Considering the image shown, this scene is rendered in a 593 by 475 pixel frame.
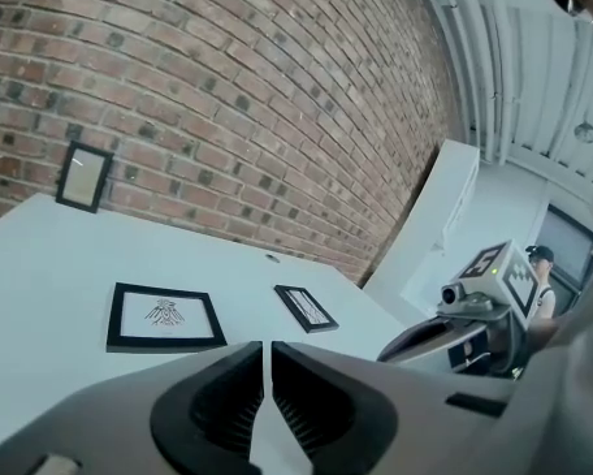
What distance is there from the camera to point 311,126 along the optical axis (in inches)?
25.45

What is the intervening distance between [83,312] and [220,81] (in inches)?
22.64

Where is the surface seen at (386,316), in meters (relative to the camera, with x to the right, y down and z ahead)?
(0.375, 0.317, 0.753)

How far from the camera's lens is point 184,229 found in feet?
1.73

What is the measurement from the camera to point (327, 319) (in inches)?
18.40

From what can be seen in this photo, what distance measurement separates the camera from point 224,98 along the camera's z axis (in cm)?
44.3

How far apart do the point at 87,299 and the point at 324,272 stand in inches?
32.40

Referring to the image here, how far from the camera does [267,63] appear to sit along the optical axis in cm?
45.8

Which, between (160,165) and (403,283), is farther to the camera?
(403,283)

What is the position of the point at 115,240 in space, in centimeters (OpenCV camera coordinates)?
(-36.7, 0.1, 30.1)

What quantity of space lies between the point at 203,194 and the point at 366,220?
91.4 centimetres

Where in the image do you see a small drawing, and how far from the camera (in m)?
(165,314), 0.225 m

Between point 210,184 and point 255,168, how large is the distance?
15.2 centimetres

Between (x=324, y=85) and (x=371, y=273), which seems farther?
(x=371, y=273)

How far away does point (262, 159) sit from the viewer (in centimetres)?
59.4

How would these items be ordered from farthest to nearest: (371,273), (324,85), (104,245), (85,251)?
(371,273)
(324,85)
(104,245)
(85,251)

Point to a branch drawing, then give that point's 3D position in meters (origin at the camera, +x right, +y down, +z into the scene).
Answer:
(306, 306), at (0.027, 0.171, 0.477)

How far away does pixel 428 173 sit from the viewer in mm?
1442

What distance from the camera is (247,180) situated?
1.960ft
